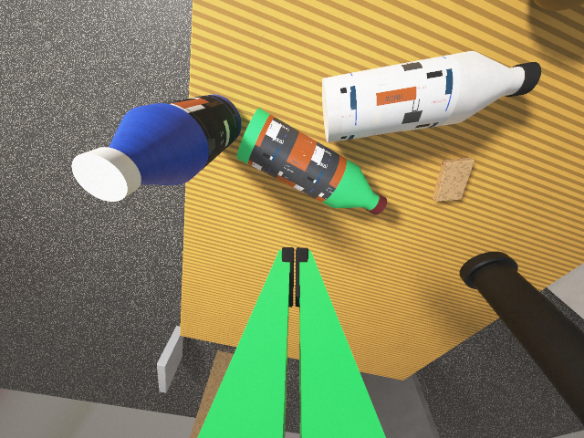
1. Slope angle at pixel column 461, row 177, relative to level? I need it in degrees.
0 deg.
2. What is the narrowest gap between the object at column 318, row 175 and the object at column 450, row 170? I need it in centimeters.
9 centimeters.
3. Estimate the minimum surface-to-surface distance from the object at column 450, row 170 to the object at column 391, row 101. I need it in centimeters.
6 centimeters.
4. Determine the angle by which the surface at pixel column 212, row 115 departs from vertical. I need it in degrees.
0 deg.
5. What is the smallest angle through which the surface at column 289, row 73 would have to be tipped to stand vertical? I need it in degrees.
90 deg.
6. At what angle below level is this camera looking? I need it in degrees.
57 deg.
